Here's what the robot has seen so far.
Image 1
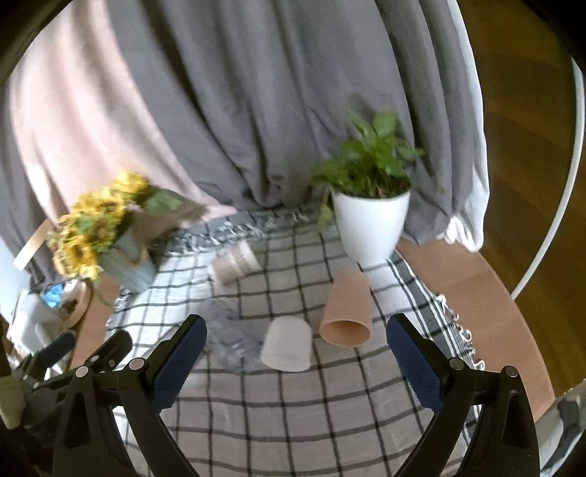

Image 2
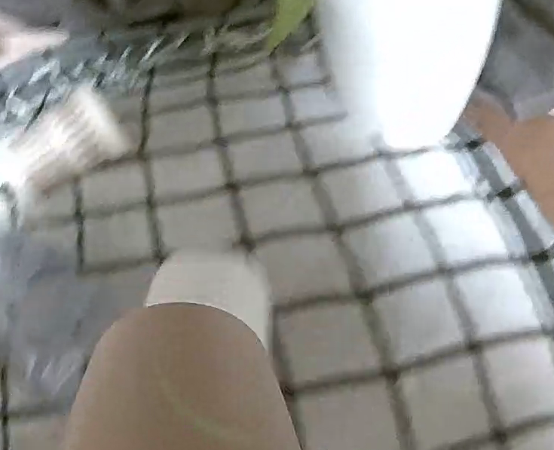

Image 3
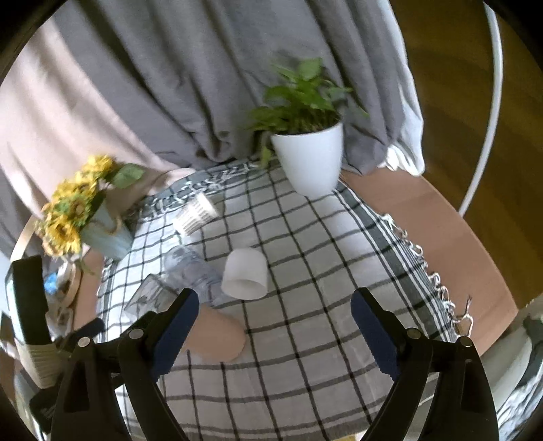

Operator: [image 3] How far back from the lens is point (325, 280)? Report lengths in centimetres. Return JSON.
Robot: {"value_cm": 31.3}
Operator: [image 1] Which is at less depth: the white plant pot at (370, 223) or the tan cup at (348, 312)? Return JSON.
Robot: {"value": "tan cup"}
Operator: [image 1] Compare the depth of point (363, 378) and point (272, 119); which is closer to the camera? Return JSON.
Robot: {"value": "point (363, 378)"}
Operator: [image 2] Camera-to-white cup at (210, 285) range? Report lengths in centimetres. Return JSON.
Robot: {"value_cm": 22.0}
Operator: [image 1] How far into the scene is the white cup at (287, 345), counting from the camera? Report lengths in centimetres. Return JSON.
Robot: {"value_cm": 27.0}
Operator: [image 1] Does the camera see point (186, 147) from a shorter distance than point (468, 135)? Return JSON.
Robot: {"value": false}
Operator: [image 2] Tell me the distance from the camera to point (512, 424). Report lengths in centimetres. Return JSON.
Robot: {"value_cm": 22.4}
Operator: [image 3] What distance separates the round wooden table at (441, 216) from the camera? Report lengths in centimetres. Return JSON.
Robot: {"value_cm": 32.5}
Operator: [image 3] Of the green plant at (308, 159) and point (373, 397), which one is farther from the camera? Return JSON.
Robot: {"value": "green plant at (308, 159)"}
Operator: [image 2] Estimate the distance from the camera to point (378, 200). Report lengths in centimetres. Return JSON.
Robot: {"value_cm": 32.7}
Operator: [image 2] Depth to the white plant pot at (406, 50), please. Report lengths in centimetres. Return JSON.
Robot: {"value_cm": 28.9}
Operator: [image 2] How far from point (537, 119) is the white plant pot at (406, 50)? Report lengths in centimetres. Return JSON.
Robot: {"value_cm": 19.6}
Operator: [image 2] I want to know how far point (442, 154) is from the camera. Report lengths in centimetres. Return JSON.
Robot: {"value_cm": 35.5}
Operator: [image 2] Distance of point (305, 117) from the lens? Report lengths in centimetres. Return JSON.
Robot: {"value_cm": 38.7}
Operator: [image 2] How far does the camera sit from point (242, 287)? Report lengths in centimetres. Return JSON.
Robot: {"value_cm": 22.6}
